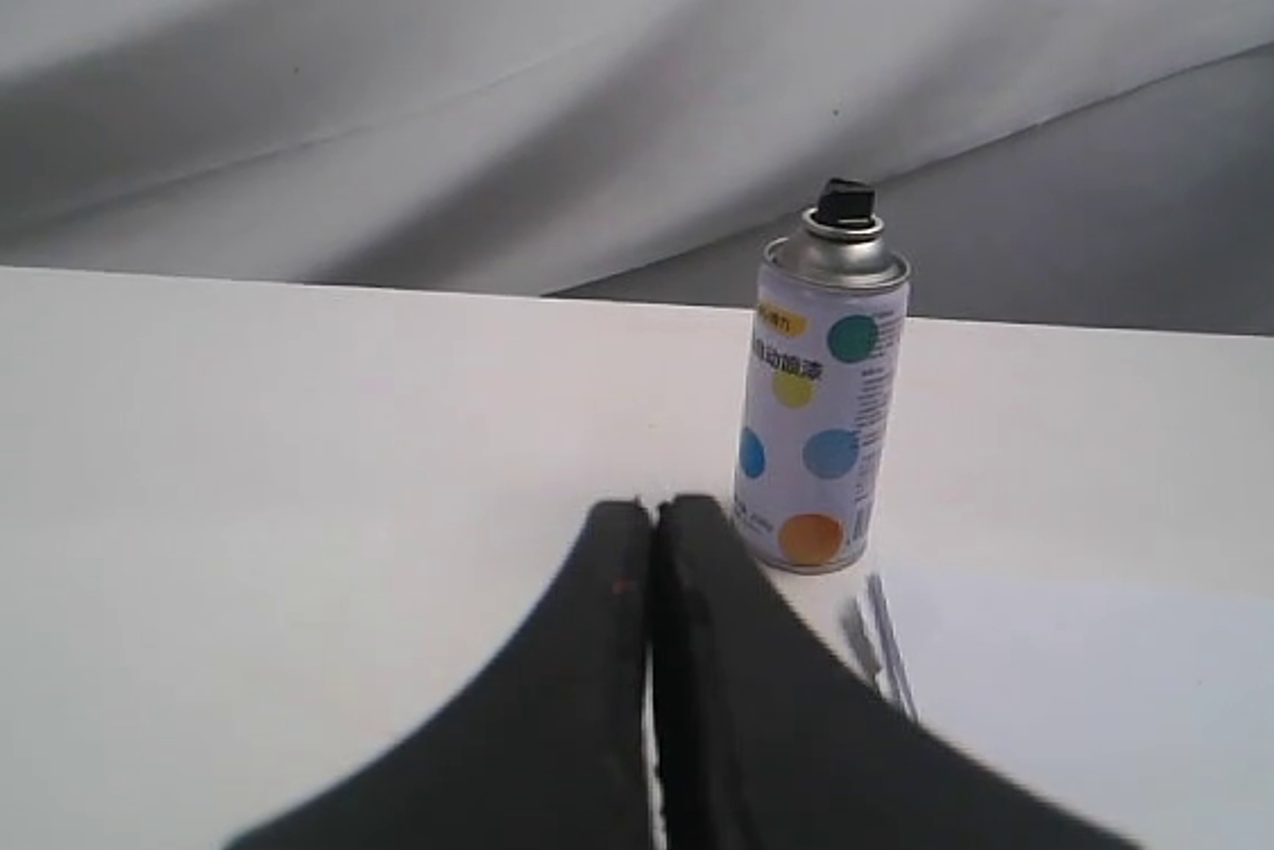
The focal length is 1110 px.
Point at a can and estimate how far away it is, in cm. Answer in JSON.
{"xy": [833, 307], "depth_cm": 42.0}
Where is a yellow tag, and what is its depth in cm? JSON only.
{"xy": [792, 325], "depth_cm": 42.8}
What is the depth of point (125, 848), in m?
0.333
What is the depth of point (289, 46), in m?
0.903
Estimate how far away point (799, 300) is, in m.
0.424
